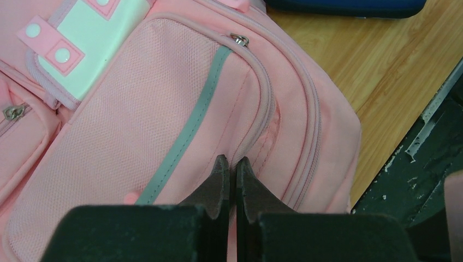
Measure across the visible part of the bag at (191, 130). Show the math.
Actual size ~ 27.2 cm
Edge pixels: (24, 130), (360, 130)
Apparent size = 360 - 24 = 336 px
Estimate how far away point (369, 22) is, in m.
0.332
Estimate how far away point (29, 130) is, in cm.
19.7
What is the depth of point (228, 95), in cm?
16.6
